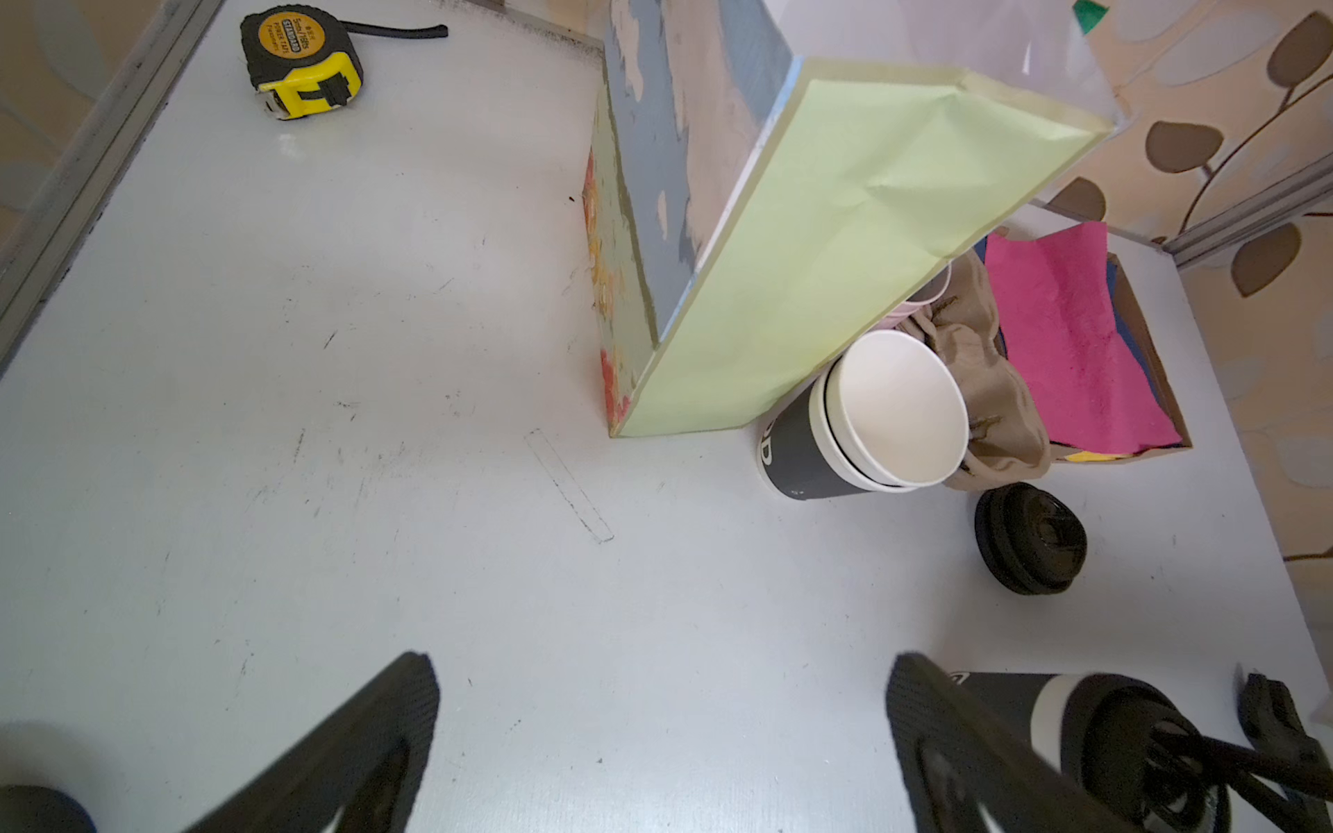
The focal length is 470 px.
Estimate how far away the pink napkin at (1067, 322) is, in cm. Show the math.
Actual size ≈ 20.4 cm
Edge pixels: (1038, 239), (1114, 453)
Size in the image = √((1114 − 1038)² + (453 − 239)²) = 227 px
Depth = focal length × actual size / size in the image = 470 × 20.4 / 227 = 42.2 cm
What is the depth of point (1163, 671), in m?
0.412
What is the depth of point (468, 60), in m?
0.412
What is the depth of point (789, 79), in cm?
10.2
